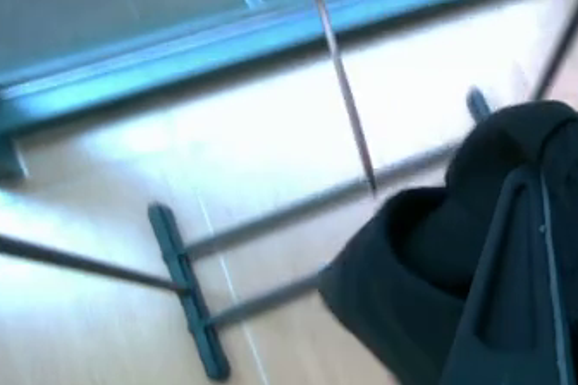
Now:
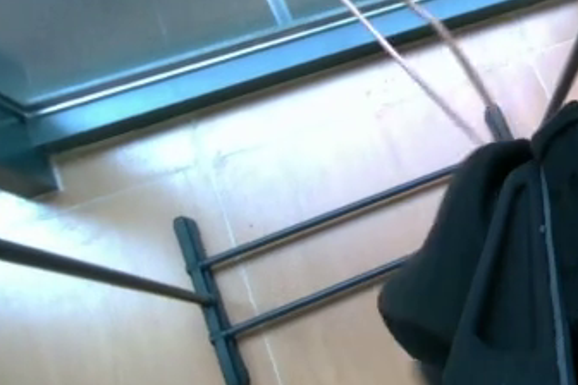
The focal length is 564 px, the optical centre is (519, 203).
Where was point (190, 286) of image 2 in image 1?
[166, 274]
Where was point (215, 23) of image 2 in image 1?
[189, 3]
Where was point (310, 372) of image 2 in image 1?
[292, 360]
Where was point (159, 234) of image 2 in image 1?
[132, 221]
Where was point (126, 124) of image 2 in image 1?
[94, 107]
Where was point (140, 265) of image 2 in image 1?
[113, 253]
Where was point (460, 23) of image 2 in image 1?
[440, 7]
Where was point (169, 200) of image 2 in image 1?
[142, 186]
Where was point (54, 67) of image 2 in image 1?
[16, 48]
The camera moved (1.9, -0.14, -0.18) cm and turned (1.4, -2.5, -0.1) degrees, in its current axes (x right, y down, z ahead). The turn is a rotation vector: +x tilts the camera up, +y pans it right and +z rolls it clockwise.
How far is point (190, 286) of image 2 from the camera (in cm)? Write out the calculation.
In image 1: (166, 274)
Lens distortion: small
Corrected for the turn = (166, 274) rotated by (-1.4, 2.5, 0.1) degrees = (198, 285)
Disparity in x = 198 - 190 = 8 px, too small to triangulate
Depth ≈ 120.6 cm
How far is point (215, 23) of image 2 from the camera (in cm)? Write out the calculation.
In image 1: (189, 3)
Lens distortion: small
Corrected for the turn = (189, 3) rotated by (-1.4, 2.5, 0.1) degrees = (224, 22)
Disparity in x = 224 - 215 = 9 px, too small to triangulate
Depth ≈ 120.3 cm
